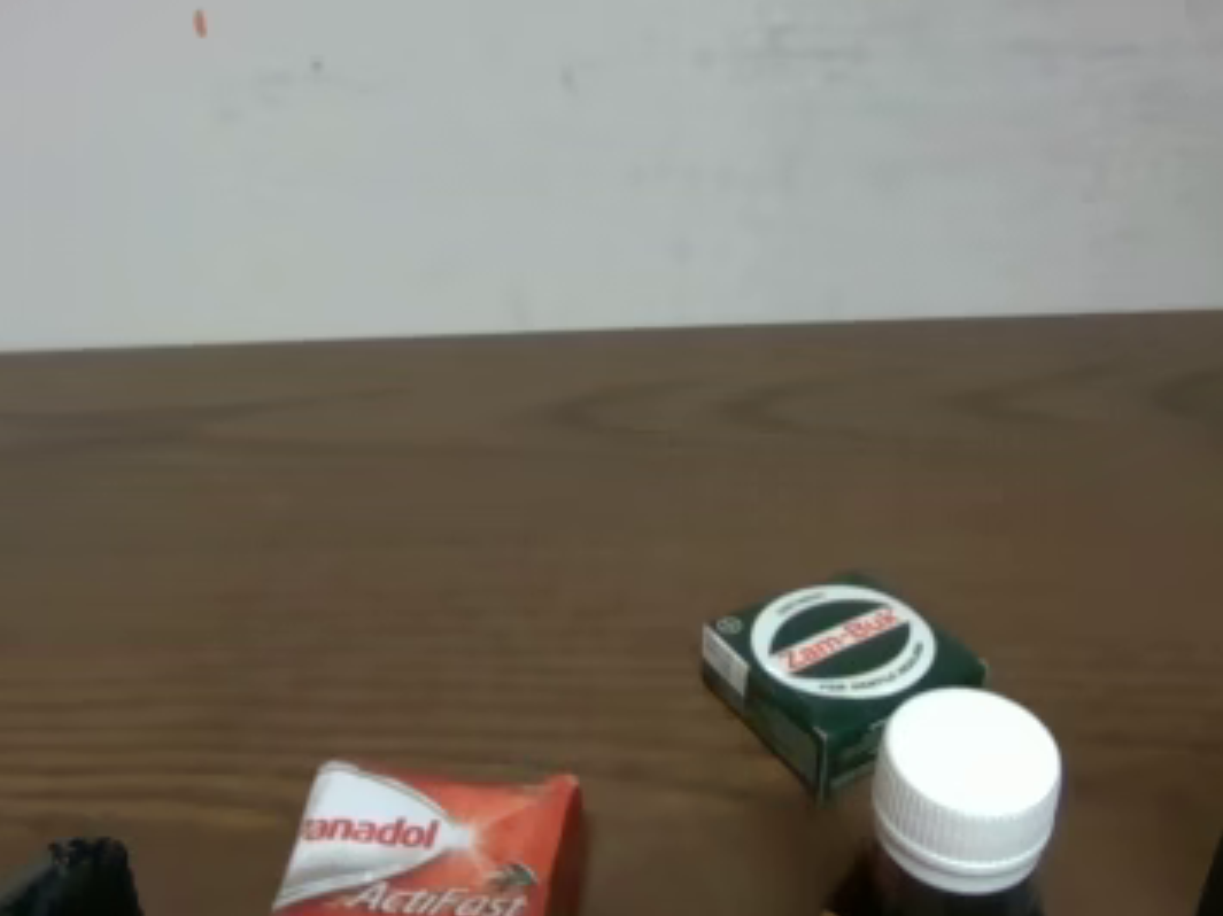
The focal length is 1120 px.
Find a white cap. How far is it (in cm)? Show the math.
Location: (966, 783)
Edges: (968, 690), (968, 893)
Size in pixels = 893 - 690 = 203 px
True size: about 3.4 cm
Distance = focal length * true size / size in pixels = 1120 * 3.4 / 203 = 18.8 cm
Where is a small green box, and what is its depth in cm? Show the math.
Location: (821, 659)
Edges: (759, 736), (900, 599)
Size in pixels = sqrt((900 - 759)^2 + (736 - 599)^2) = 197 px
True size: about 6.5 cm
Distance = focal length * true size / size in pixels = 1120 * 6.5 / 197 = 37.0 cm
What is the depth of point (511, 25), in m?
0.552
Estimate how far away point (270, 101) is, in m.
0.574
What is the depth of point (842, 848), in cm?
31.2
